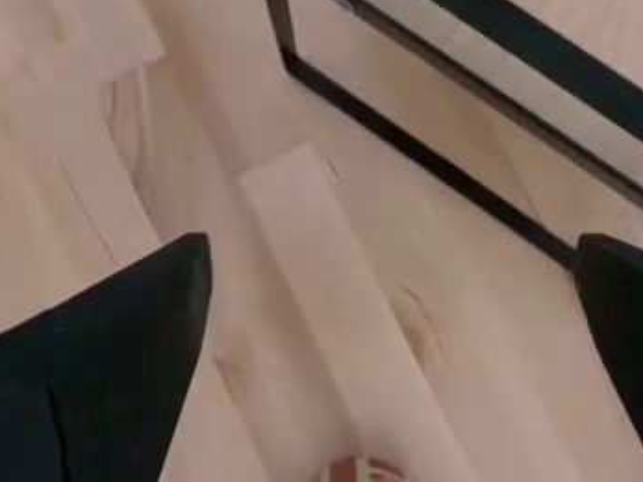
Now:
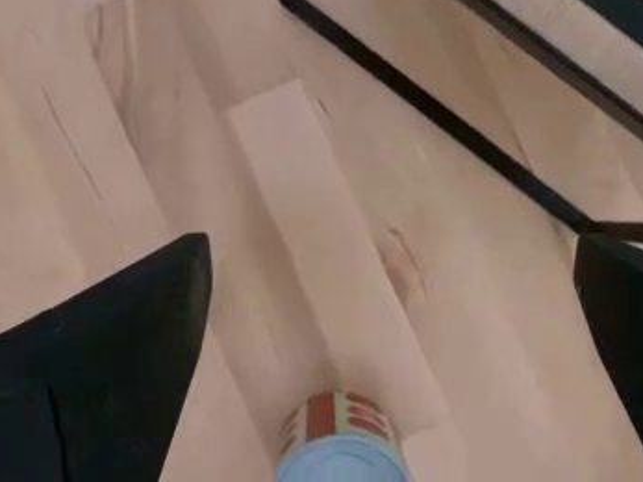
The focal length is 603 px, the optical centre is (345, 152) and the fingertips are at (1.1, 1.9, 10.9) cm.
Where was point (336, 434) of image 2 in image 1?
out of view
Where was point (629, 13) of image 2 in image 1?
[612, 105]
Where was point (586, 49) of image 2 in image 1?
[578, 128]
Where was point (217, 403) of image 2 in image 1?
[239, 470]
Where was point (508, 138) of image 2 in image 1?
[518, 193]
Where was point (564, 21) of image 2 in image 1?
[554, 102]
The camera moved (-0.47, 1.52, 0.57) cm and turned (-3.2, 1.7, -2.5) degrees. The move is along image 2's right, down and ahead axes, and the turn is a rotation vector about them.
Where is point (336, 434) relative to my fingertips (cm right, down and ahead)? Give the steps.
Same point in image 1: out of view, so can't triangulate
Estimated depth ≈ 24.6 cm
Right of the camera = (x − centre x) × depth / focal length = (336 − 345) × 24.6 / 603 = -0.4 cm
Down from the camera = (y − centre y) × depth / focal length = (434 − 152) × 24.6 / 603 = 11.5 cm
Offset = (right, down, depth) − fingertips = (-0.4, 11.5, 24.6) − (1.1, 1.9, 10.9) = (-1.5, 9.6, 13.7) cm
Between the fingers? no
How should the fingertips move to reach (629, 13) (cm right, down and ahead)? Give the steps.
Same point in image 1: (612, 105)
Lens distortion: small
Without the rotation = (612, 105) rotated by (3.2, -1.7, 2.5) degrees = (595, 83)
Disparity in y = 83 − 13 = 70 px
Pixels from centre = 83 − 152 = -69 px
Depth = (focal length × move down − pixels from centre × move ahead) / disparity = (603 × 1.52 − (-69) × 0.57) / 70 = (916.56 − (-39.33)) / 70 = 955.89 / 70 = 13.7 cm
Right of the camera = (x − centre x) × depth / focal length = (629 − 345) × 13.7 / 603 = 6.5 cm
Down from the camera = (y − centre y) × depth / focal length = (13 − 152) × 13.7 / 603 = -3.2 cm
Offset = (right, down, depth) − fingertips = (6.5, -3.2, 13.7) − (1.1, 1.9, 10.9) = (5.4, -5.1, 2.8) cm
Between the fingers? no
